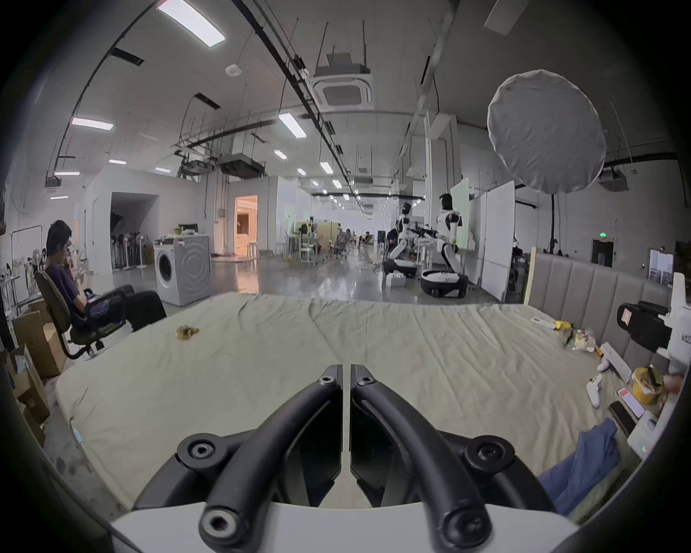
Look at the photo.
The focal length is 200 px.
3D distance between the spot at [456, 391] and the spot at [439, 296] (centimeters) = 257
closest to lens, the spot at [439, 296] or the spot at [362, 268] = spot at [439, 296]
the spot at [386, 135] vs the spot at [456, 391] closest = spot at [456, 391]
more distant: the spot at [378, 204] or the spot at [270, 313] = spot at [378, 204]
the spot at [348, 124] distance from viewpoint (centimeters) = 566
